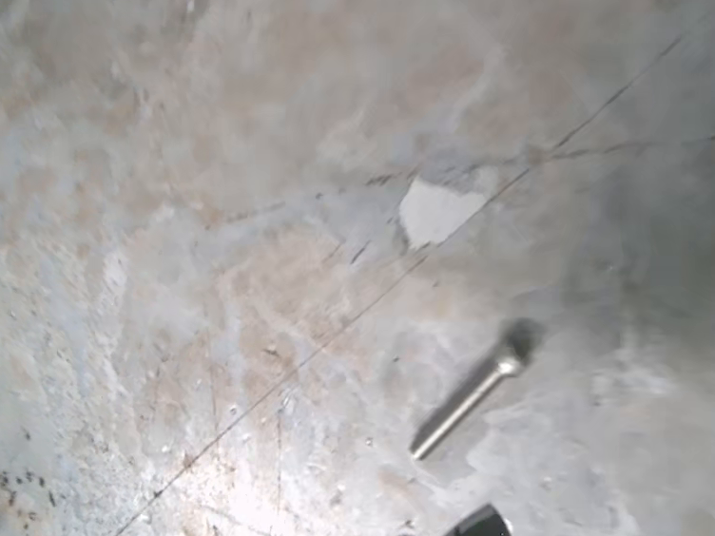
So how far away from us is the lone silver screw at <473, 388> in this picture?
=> 6.0 in.
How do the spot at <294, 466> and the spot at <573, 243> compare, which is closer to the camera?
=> The spot at <573, 243>.
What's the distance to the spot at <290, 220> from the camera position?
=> 6.3 in.
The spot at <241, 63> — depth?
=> 6.3 in.
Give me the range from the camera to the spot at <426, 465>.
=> 6.2 in.
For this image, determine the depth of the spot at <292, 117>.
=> 6.2 in.
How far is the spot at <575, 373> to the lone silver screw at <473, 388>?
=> 0.9 in.
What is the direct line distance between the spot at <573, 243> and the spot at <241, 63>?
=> 3.6 in.
